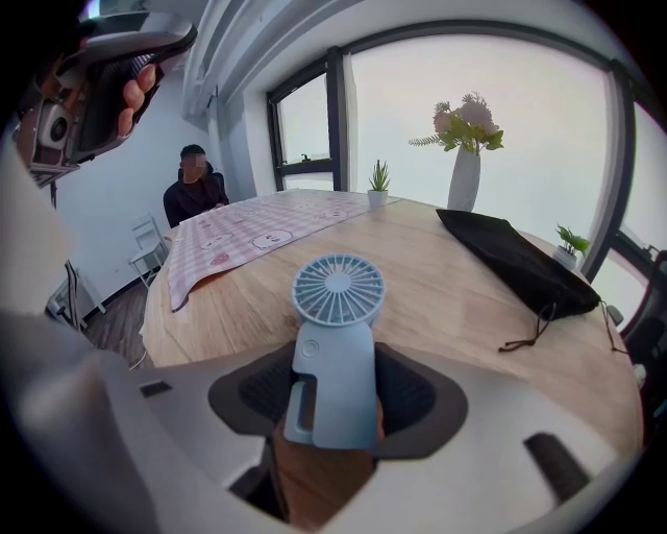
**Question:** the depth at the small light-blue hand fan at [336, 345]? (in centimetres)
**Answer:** 8.6 cm

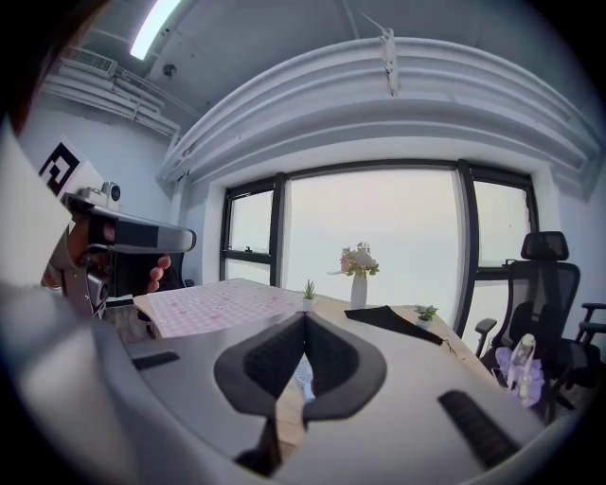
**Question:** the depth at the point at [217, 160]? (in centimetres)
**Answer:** 147.0 cm

